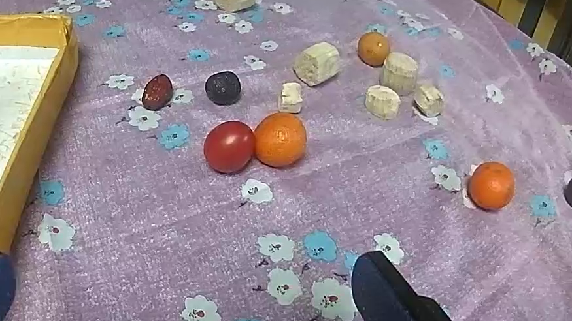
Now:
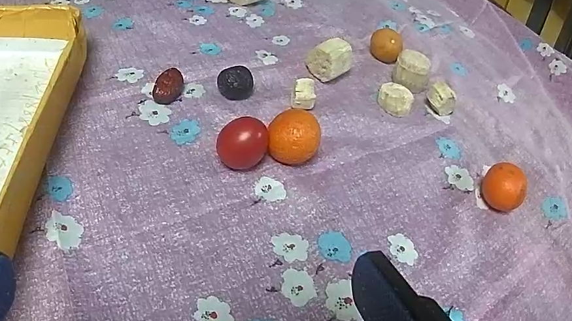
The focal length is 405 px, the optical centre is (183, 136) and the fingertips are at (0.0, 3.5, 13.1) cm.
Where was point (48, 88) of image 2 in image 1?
[40, 96]
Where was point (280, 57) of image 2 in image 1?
[268, 62]
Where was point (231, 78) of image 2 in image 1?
[218, 84]
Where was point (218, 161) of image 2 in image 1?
[206, 165]
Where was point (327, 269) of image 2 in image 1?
[313, 269]
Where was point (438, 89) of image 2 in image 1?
[426, 91]
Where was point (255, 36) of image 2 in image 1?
[244, 42]
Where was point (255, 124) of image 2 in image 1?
[241, 129]
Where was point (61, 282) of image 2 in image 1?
[52, 283]
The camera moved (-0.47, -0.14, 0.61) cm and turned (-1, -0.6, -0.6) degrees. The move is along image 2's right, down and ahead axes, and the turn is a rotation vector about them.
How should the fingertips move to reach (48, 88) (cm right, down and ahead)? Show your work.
Same point in image 1: (40, 96)
Lens distortion: small
Corrected for the turn = (40, 96) rotated by (1, 0.6, 0.6) degrees = (45, 88)
Parallax in x = 45 - 48 = -3 px, too small to triangulate
Depth by eye ≈ 22.7 cm
Right of the camera ≈ -7.9 cm
Down from the camera ≈ -2.8 cm
From the fingertips = (right, down, depth) - fingertips = (-7.9, -2.8, 22.7) - (0.0, 3.5, 13.1) = (-7.9, -6.3, 9.6) cm
Would closing now pinch that exact spot? no
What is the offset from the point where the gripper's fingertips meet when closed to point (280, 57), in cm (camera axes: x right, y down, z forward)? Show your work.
Same point in image 1: (268, 62)
Lens distortion: small
Corrected for the turn = (268, 62) rotated by (1, 0.6, 0.6) degrees = (274, 55)
Parallax in x = 274 - 280 = -6 px, too small to triangulate
Depth by eye ≈ 32.5 cm
Right of the camera ≈ 8.0 cm
Down from the camera ≈ -6.5 cm
From the fingertips = (right, down, depth) - fingertips = (8.0, -6.5, 32.5) - (0.0, 3.5, 13.1) = (8.0, -10.0, 19.4) cm
Would closing now pinch that exact spot? no
